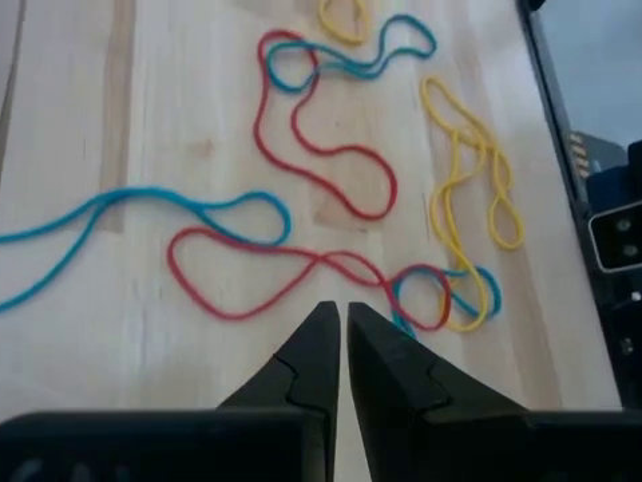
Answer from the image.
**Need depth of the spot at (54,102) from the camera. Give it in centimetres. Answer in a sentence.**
In camera coordinates, the spot at (54,102) has a depth of 17 centimetres.

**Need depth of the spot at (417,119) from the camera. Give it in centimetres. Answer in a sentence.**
In camera coordinates, the spot at (417,119) has a depth of 28 centimetres.

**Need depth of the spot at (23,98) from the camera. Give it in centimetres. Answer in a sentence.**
In camera coordinates, the spot at (23,98) has a depth of 17 centimetres.

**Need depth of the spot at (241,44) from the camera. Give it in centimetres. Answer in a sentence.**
In camera coordinates, the spot at (241,44) has a depth of 23 centimetres.

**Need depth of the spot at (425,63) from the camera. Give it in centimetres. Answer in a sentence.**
In camera coordinates, the spot at (425,63) has a depth of 30 centimetres.

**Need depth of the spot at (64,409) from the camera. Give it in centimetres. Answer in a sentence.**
In camera coordinates, the spot at (64,409) has a depth of 15 centimetres.

